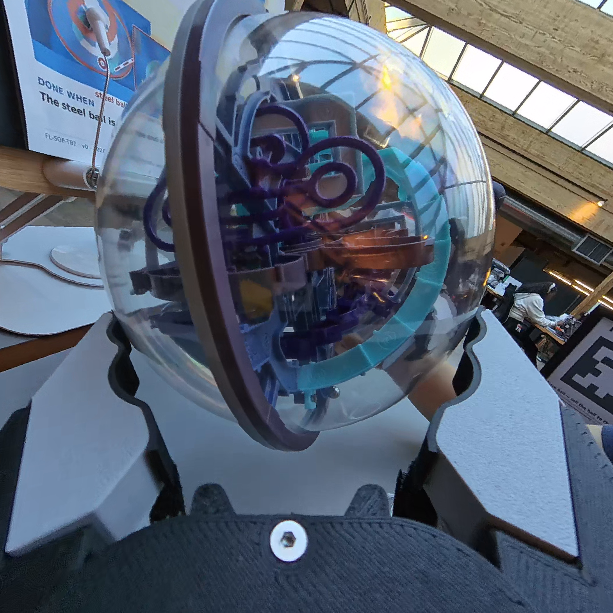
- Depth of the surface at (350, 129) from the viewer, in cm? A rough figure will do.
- Around 9 centimetres
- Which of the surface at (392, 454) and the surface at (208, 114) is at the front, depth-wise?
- The surface at (208, 114)
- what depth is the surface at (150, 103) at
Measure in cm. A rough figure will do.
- Around 9 centimetres
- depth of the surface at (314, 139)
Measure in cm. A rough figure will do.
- Around 9 centimetres
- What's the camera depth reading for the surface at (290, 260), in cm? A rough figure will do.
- Around 8 centimetres
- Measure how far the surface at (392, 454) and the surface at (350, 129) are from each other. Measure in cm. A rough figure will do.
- Around 35 centimetres
